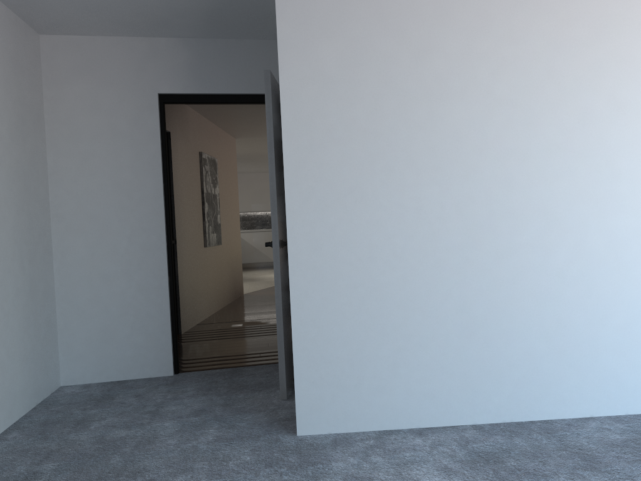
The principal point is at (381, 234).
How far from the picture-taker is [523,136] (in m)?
2.85

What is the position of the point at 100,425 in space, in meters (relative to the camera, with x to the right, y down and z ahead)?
(-1.58, 1.07, 3.10)

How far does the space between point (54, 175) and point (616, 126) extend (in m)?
3.70

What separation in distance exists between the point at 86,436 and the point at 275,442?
1.07 meters

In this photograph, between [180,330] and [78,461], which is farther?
[180,330]

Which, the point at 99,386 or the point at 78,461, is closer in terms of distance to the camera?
the point at 78,461

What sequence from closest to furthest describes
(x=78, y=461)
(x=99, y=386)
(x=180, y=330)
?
(x=78, y=461) < (x=99, y=386) < (x=180, y=330)

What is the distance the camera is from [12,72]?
11.2ft

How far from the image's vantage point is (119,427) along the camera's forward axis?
306 centimetres

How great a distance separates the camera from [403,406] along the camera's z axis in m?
2.85

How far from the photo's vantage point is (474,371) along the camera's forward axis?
2860 millimetres

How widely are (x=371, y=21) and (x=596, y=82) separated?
1.21m

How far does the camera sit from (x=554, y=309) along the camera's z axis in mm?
2875

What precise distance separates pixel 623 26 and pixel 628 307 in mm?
1462

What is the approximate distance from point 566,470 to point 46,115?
398 centimetres

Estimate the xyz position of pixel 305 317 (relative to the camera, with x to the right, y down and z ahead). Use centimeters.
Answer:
(-38, 42, 281)

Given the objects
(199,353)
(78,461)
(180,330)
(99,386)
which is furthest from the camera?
(180,330)

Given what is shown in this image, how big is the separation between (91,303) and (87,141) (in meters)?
1.17

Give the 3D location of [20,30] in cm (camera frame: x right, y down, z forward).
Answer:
(-234, -133, 358)

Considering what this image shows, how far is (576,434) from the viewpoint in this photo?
2.67 meters

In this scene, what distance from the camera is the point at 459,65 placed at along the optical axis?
2.82 m

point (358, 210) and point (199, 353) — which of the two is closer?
point (358, 210)

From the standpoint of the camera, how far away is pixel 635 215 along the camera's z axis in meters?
2.89
